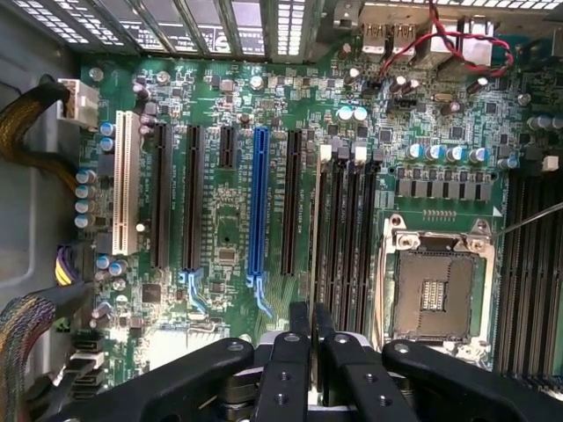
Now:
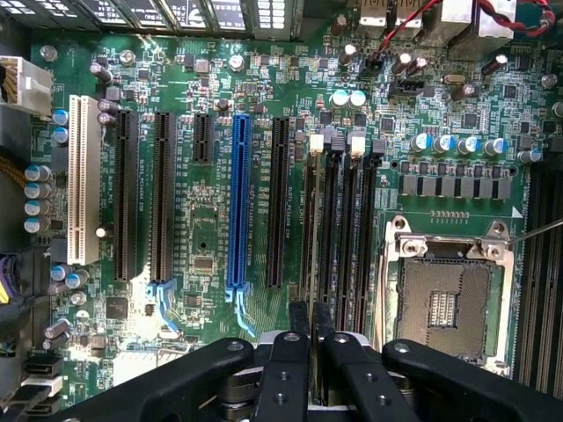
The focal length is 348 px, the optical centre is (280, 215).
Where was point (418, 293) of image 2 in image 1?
[412, 281]
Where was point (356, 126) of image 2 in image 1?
[359, 137]
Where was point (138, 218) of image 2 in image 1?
[171, 215]
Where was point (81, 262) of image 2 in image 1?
[124, 252]
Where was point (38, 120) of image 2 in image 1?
[86, 131]
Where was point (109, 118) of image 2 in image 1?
[148, 130]
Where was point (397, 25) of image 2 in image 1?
[394, 52]
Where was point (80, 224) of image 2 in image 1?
[123, 220]
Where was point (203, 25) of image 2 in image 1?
[228, 50]
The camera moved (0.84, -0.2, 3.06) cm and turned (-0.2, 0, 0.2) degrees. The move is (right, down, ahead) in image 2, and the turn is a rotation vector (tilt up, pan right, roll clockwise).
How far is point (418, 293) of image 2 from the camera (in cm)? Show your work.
Match in image 1: (412, 281)
Lens distortion: small
With the camera's turn undone = (412, 281) rotated by (0.2, 0, -0.2) degrees = (412, 279)
Shift in y = 279 - 293 = -14 px
Pixels from centre = 279 - 215 = 64 px
Depth = (focal length · move down - pixels from centre · move ahead) / shift = (348 · (-0.2) - 64 · 3.06) / (-14) = (-69.6 - 195.84) / (-14) = -265.44 / (-14) = 19.0 cm
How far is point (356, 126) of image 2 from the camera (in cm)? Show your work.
Match in image 1: (359, 137)
Lens distortion: small
With the camera's turn undone = (359, 137) rotated by (0.2, 0, -0.2) degrees = (359, 135)
Shift in y = 135 - 126 = 9 px, too small to triangulate
Depth ≈ 18.7 cm
